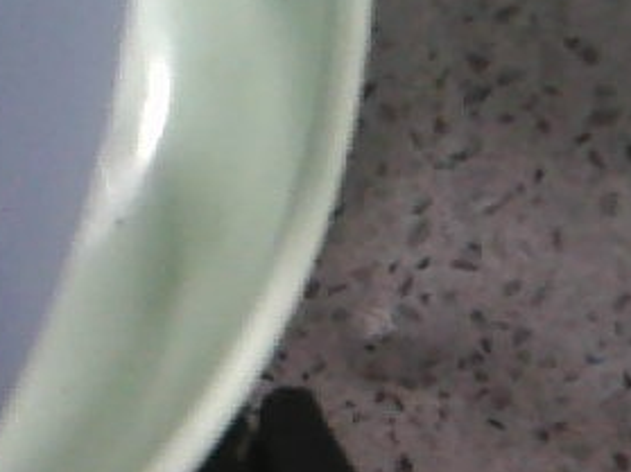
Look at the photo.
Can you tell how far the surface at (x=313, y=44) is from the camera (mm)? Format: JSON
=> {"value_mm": 96}
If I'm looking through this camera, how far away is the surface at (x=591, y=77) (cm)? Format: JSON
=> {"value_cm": 13.6}
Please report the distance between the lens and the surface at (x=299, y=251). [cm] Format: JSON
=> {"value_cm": 8.8}
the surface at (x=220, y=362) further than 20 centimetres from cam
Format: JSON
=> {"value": false}
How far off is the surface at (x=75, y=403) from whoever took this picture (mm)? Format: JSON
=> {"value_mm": 127}
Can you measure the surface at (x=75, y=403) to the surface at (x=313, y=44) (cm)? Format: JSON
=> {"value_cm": 5.4}
